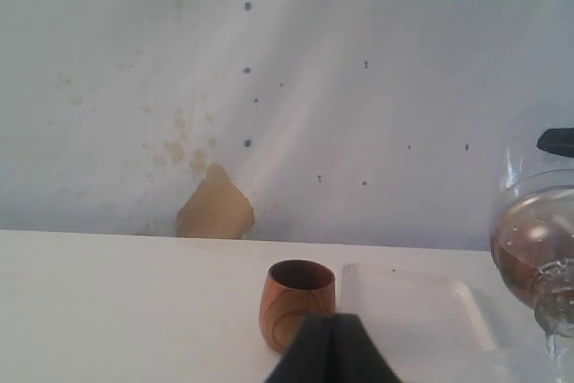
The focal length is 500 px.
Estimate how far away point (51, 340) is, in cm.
40.0
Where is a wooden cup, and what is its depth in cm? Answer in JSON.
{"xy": [284, 308], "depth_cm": 39.6}
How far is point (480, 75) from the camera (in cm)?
61.4
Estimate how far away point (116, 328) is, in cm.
42.5
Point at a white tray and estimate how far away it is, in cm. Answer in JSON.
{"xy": [423, 320], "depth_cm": 49.4}
